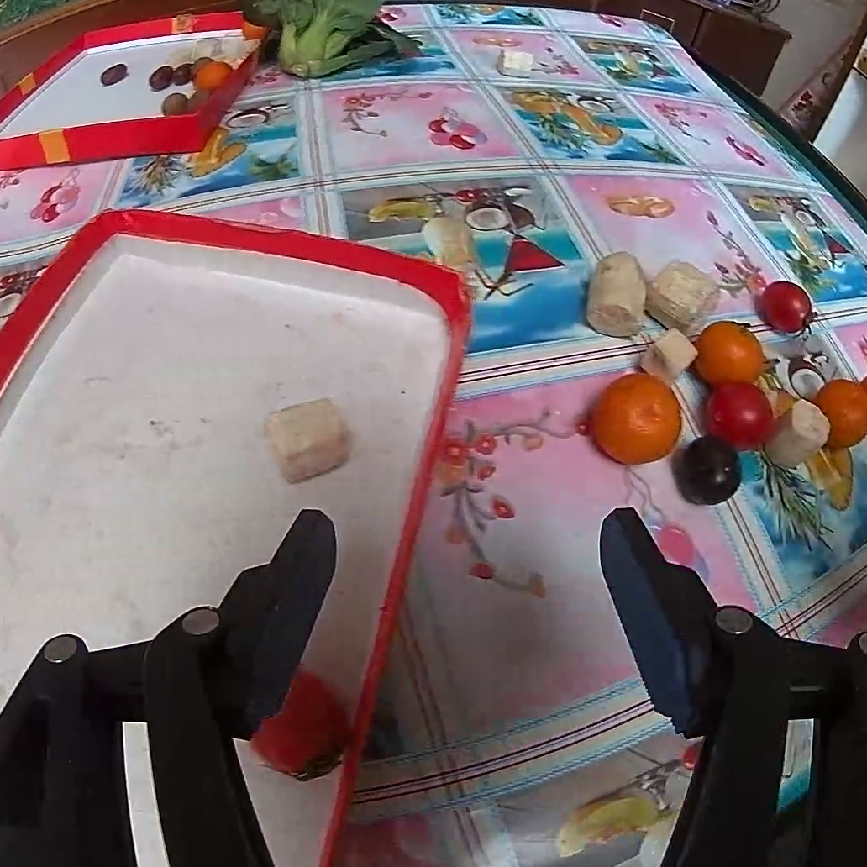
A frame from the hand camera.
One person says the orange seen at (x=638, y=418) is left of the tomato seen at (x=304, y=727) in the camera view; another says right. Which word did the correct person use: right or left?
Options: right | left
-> right
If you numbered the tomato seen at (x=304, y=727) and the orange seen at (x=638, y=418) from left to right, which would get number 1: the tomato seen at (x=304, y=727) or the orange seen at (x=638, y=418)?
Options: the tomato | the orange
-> the tomato
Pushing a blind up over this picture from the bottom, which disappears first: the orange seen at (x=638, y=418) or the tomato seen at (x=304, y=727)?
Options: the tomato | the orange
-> the tomato
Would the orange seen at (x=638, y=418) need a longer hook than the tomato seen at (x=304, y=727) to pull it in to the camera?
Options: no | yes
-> yes
